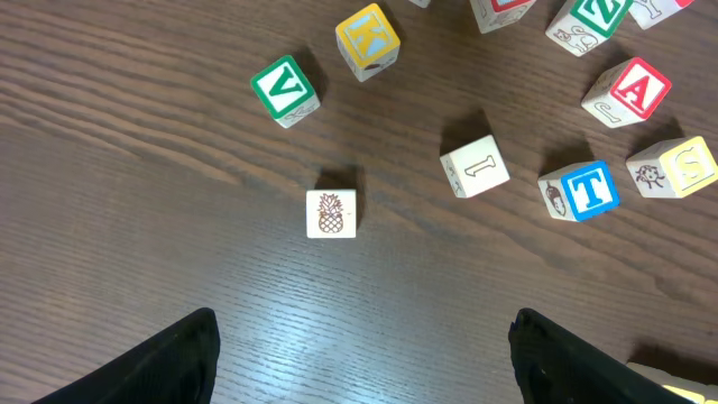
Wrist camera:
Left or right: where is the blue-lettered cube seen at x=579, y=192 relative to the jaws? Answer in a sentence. Relative to the end effector, the blue-lettered cube seen at x=579, y=192 falls on the right.
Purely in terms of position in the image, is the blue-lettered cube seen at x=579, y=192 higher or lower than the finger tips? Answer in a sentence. In the image, the blue-lettered cube seen at x=579, y=192 appears higher than the finger tips.
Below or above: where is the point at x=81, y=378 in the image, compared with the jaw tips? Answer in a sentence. In the image, the point at x=81, y=378 is below the jaw tips.
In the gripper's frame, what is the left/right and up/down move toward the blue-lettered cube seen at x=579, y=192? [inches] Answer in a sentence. To center the blue-lettered cube seen at x=579, y=192 on the tool axis, the gripper moves 5.3 inches right and 0.8 inches down.
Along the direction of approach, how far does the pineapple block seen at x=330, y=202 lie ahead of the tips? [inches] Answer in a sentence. Along where the gripper points, the separation between its tips and the pineapple block seen at x=330, y=202 is 5.1 inches.
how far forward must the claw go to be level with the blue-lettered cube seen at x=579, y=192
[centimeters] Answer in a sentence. Depth-wise, along the approach, the blue-lettered cube seen at x=579, y=192 lies in front of the fingers by 13.2 centimeters.
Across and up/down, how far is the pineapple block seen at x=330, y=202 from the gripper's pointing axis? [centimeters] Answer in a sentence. In the tool frame, pointing the fingers straight at the pineapple block seen at x=330, y=202 calls for a shift of 1.8 centimeters left and 2.6 centimeters down.
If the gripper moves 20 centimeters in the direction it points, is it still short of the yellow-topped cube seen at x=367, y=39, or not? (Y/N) N.
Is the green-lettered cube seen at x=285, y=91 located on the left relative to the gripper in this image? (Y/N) Y.
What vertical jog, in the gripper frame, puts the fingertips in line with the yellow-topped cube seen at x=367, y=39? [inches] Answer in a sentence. The up/down move of the end effector in its own frame that lines it up with the yellow-topped cube seen at x=367, y=39 is 2.5 inches up.
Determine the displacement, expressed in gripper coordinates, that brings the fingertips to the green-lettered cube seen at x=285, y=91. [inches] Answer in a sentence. Measured from the fingertips in the gripper frame, the green-lettered cube seen at x=285, y=91 lies 1.8 inches left, 1.4 inches up and 6.2 inches forward.
